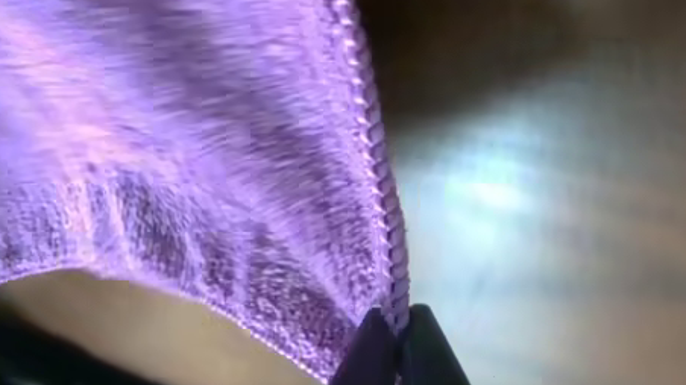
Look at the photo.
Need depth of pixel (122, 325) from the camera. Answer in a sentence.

It's roughly 11.9 inches from the lens.

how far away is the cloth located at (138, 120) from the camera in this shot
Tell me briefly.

Roughly 6.4 inches.

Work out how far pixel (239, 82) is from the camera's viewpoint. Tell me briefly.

Around 5.3 inches.

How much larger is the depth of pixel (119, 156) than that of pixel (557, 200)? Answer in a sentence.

The gap is 2.7 inches.

